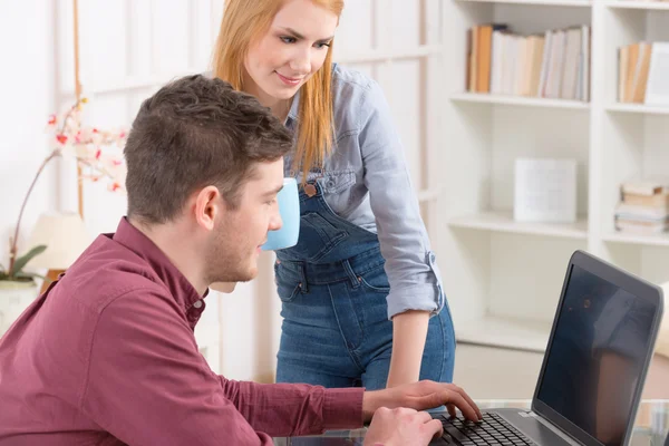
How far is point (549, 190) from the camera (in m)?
6.48
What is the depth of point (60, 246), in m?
4.89
